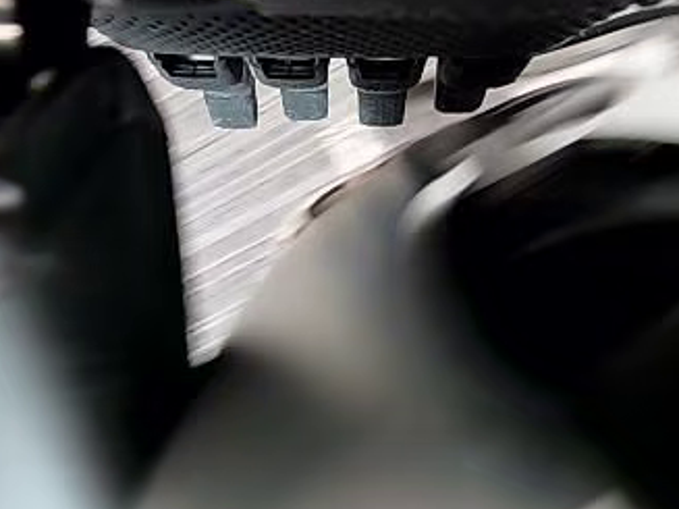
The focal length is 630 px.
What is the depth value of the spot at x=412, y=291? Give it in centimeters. The depth is 11.0 cm.
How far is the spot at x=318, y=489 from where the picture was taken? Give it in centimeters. I'd estimate 6.1 cm.
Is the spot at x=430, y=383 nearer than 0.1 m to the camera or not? yes
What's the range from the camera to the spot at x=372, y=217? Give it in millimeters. 157 mm from the camera.
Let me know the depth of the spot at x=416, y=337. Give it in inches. Roughly 3.6 in.
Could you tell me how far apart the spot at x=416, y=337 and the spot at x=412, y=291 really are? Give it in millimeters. My estimate is 19 mm.
